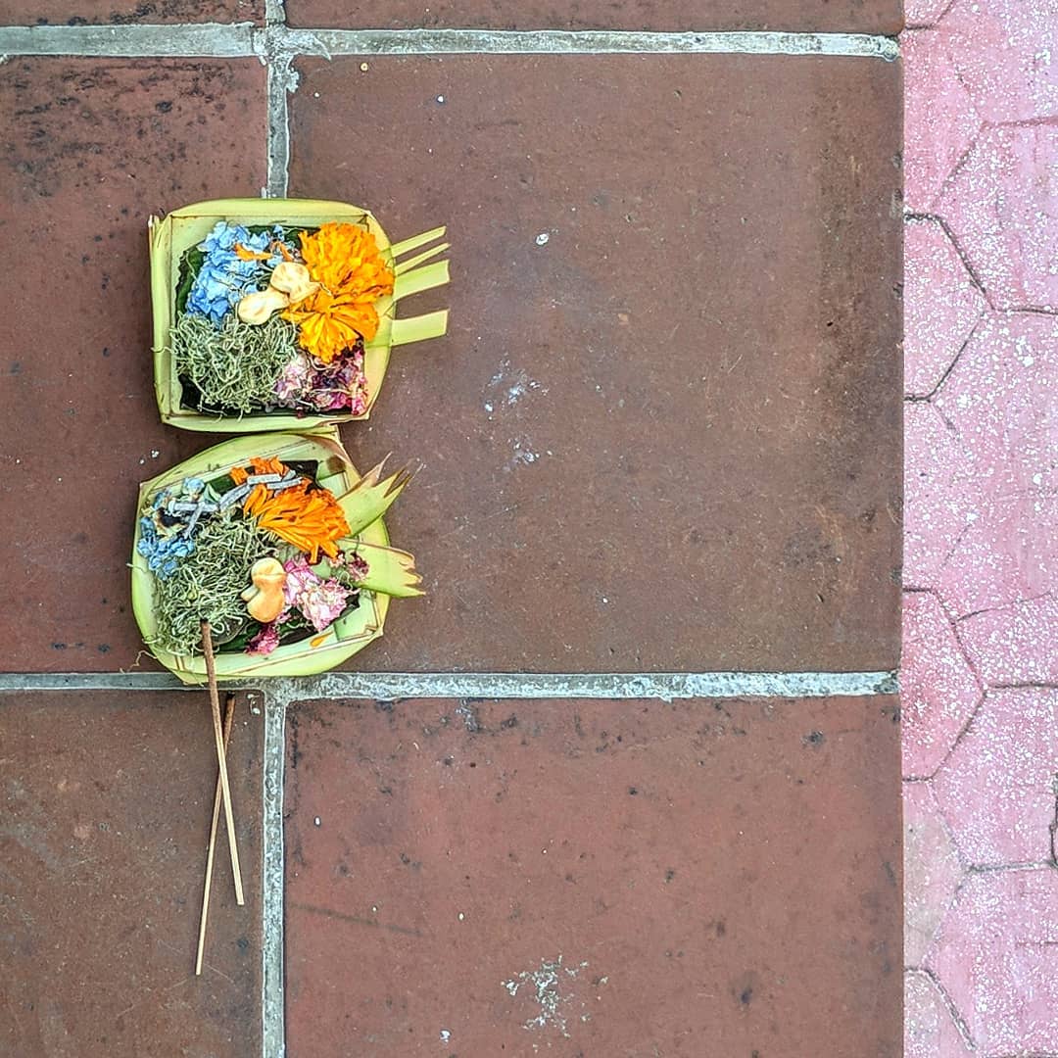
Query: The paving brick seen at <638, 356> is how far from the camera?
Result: I'd say 82.0 cm.
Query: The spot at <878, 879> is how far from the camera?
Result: I'd say 83.2 cm.
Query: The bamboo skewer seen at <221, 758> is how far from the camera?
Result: I'd say 79.7 cm.
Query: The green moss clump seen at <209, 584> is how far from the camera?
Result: I'd say 76.3 cm.
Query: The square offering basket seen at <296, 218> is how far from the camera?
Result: I'd say 78.0 cm.
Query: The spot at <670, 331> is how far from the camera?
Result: I'd say 82.1 cm.
